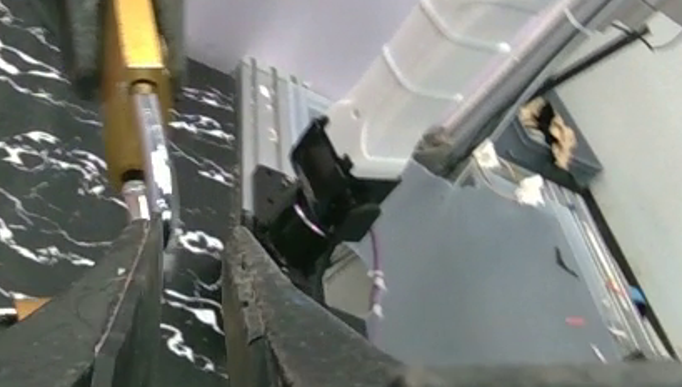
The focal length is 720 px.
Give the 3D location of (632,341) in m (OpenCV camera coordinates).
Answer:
(0.342, 0.175, 0.959)

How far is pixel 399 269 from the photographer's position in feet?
2.59

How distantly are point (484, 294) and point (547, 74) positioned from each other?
0.27m

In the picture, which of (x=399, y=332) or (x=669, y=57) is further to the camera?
(x=669, y=57)

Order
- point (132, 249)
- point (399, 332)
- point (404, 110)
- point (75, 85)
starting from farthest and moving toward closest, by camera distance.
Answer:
1. point (399, 332)
2. point (404, 110)
3. point (75, 85)
4. point (132, 249)

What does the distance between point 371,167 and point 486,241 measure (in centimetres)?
38.1

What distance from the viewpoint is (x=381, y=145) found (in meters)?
0.57

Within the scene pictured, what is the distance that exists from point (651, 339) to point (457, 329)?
334 millimetres

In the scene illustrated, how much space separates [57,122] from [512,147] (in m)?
2.38

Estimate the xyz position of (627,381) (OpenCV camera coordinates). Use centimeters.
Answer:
(1.3, 0.9, 3.7)

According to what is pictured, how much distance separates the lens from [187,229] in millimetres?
640

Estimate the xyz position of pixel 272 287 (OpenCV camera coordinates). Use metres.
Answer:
(-0.010, 0.013, 0.105)

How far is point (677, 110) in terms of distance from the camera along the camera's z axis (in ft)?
9.58

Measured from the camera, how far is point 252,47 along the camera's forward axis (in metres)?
0.87

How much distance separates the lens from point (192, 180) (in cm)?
68.4

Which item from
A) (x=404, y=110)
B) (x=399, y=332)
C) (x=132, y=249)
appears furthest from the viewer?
(x=399, y=332)

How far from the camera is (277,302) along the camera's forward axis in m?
0.10

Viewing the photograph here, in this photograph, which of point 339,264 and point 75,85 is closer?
point 75,85

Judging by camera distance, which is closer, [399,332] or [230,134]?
[399,332]

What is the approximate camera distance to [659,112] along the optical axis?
9.777 ft

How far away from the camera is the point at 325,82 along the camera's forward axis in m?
0.93

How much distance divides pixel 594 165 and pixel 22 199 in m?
2.75

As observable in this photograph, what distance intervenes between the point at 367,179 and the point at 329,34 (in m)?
0.33
